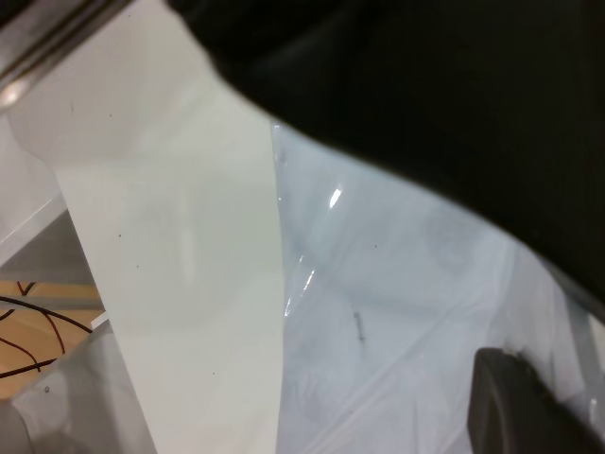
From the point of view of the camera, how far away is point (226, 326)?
1.070ft

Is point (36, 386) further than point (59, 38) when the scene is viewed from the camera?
Yes

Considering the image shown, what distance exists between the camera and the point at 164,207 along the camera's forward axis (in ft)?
1.173

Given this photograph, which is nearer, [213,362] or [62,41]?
[213,362]

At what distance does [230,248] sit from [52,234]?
716 mm

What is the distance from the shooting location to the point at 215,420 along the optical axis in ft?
1.063

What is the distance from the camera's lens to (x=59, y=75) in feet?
1.372

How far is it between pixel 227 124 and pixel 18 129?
0.193m

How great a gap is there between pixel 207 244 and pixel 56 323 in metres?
0.887

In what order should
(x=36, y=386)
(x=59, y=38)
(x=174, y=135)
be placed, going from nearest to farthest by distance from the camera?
(x=174, y=135) < (x=59, y=38) < (x=36, y=386)

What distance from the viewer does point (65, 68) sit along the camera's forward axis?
0.416 meters

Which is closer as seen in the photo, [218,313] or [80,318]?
[218,313]

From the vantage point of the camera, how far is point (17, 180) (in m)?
0.965

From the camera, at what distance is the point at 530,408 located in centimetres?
9.7

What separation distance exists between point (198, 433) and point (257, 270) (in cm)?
9.9

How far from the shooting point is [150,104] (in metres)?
0.372

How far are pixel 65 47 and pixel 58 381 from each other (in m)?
0.505

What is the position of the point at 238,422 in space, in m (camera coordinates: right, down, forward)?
(-0.032, 0.104, 0.316)

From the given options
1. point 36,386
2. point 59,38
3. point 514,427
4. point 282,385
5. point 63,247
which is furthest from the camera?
point 63,247

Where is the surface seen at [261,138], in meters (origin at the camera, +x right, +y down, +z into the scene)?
(-0.020, -0.053, 0.326)

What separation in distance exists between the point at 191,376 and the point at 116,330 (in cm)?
6.6

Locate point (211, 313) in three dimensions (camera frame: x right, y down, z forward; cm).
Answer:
(-5.0, 4.7, 33.2)

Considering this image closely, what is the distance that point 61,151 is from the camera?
0.409 metres
